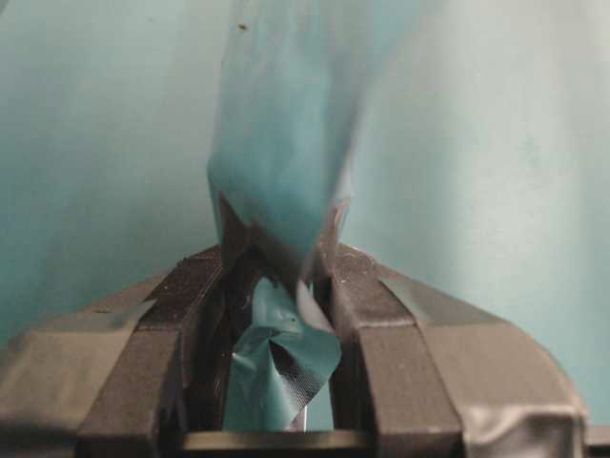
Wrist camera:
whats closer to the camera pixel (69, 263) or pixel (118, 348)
Pixel (118, 348)
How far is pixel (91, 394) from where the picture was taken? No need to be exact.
7 centimetres
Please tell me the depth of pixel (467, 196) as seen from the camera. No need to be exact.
18 centimetres
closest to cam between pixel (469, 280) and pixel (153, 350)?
Pixel (153, 350)
